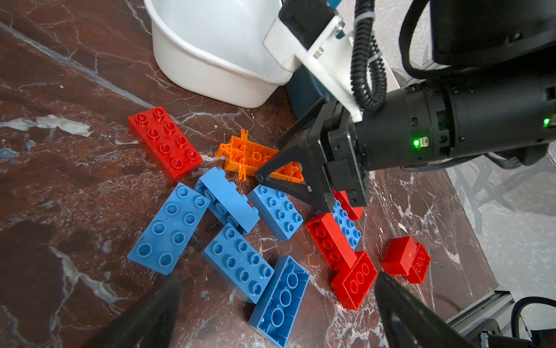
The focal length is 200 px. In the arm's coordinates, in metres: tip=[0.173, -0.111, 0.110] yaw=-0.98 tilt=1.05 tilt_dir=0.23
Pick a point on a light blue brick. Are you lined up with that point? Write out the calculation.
Light blue brick: at (230, 254)
Spot straight below the gripper: (212, 284)
Offset right in the picture: about 0.008 m
Offset up in the picture: about 0.022 m
Picture right, in the arm's axes = (cos(yaw), sin(yaw)) = (cos(-0.98), sin(-0.98)) = (0.557, -0.830)
Picture up, in the arm's axes = (-sin(yaw), cos(yaw)) = (0.830, 0.557)
Move = offset right * picture right + offset up * picture up = 0.008 * (0.557, -0.830) + 0.022 * (0.830, 0.557) = (0.023, 0.006) m
Goal = tip + move = (0.173, -0.111) + (0.023, 0.006) = (0.196, -0.105) m
Distance to move = sqrt(0.023^2 + 0.006^2) = 0.024 m
Lined up (within 0.02 m)? 0.024 >= 0.02, so no
